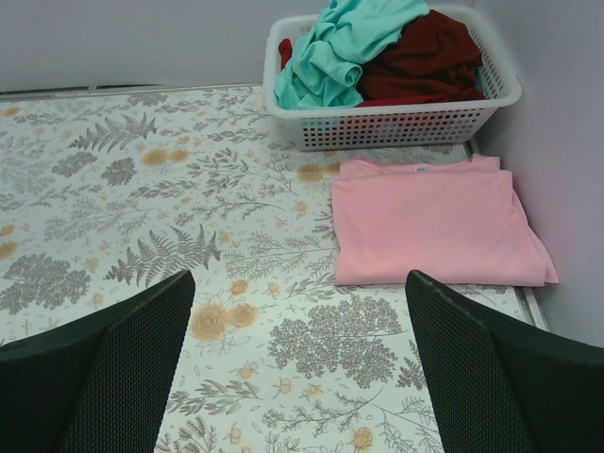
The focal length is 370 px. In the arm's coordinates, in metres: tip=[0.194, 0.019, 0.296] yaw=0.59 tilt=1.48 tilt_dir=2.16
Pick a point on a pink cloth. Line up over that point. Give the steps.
Pink cloth: at (460, 230)
Where the gripper would land: (321, 406)
Error right in the picture ~ 0.185 m
Error up in the picture ~ 0.202 m
Picture right, in the arm's axes = (cos(yaw), sin(yaw)) = (cos(0.59), sin(0.59)) = (0.831, 0.556)
Picture up, in the arm's axes = (-sin(yaw), cos(yaw)) = (-0.556, 0.831)
Move = error right * picture right + error up * picture up = 0.185 * (0.831, 0.556) + 0.202 * (-0.556, 0.831) = (0.041, 0.271) m
Goal = tip + move = (0.194, 0.019) + (0.041, 0.271) = (0.235, 0.290) m
Length of the move = sqrt(0.041**2 + 0.271**2) = 0.274 m
Already lined up (within 0.02 m)? 0.274 >= 0.02, so no
